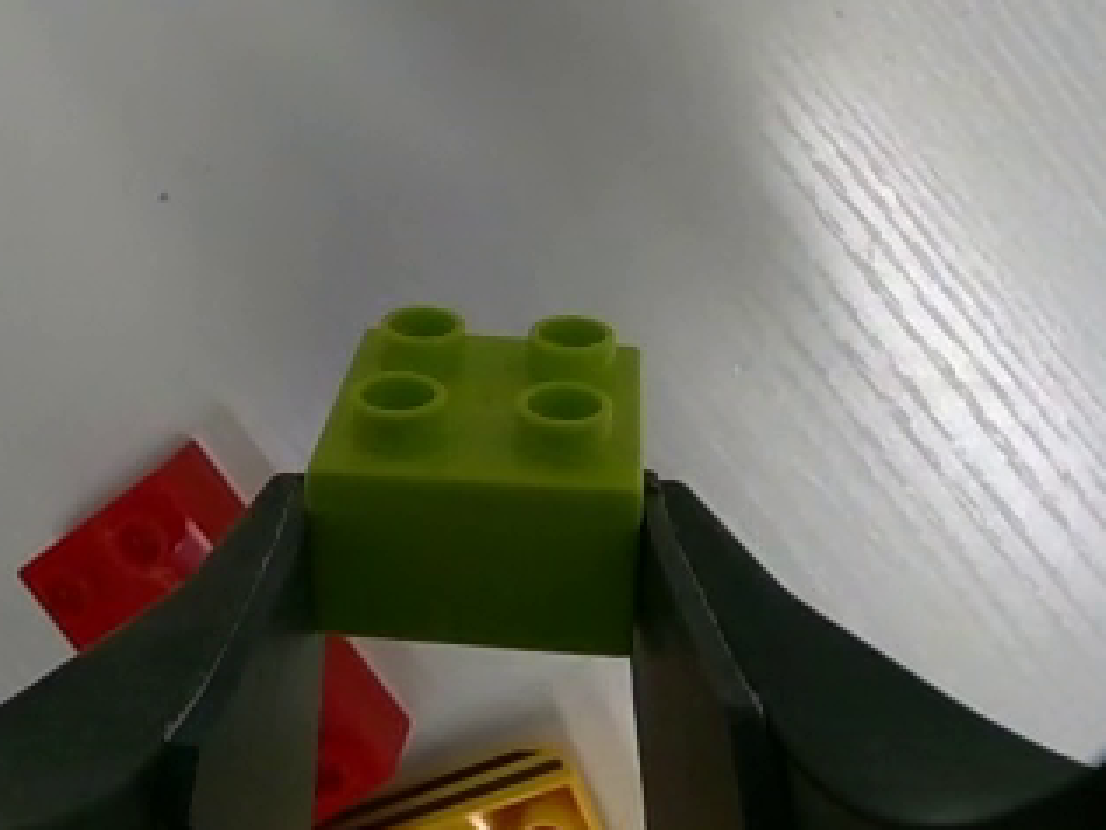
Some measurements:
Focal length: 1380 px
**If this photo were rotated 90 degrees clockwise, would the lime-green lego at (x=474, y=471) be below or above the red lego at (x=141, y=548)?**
below

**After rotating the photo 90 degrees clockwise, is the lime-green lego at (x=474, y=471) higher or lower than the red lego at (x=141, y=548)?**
lower

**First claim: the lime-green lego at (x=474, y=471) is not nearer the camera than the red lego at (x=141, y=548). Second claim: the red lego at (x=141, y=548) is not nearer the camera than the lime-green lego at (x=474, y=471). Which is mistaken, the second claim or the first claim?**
the first claim

